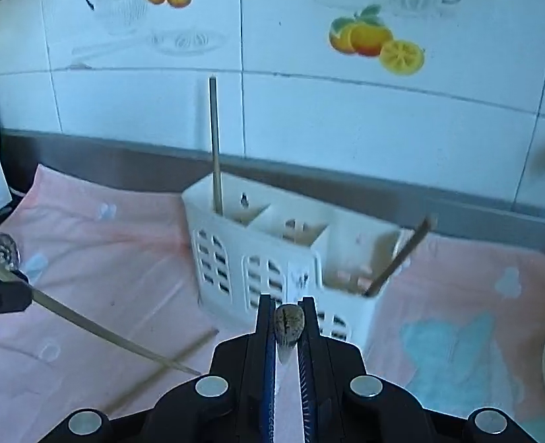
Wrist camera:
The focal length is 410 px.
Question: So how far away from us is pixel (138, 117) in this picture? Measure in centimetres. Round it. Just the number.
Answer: 52

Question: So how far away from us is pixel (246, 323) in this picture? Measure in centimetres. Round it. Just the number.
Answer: 40

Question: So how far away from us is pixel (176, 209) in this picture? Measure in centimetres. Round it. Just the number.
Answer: 52

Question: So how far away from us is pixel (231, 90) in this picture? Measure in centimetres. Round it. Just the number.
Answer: 46

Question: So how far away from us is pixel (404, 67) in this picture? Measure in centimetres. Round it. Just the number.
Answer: 38

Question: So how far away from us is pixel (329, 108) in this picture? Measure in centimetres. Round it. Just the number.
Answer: 43

